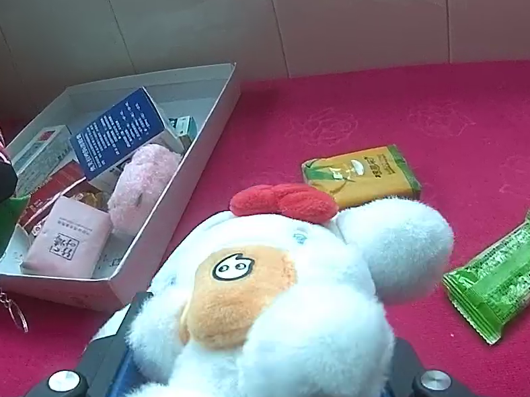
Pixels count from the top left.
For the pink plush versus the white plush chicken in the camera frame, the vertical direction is up.
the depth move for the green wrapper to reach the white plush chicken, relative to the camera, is closer
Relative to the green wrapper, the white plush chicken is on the left in the image.
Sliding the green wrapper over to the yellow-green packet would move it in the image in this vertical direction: up.
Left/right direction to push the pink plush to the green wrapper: right.
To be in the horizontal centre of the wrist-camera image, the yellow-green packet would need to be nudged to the left.
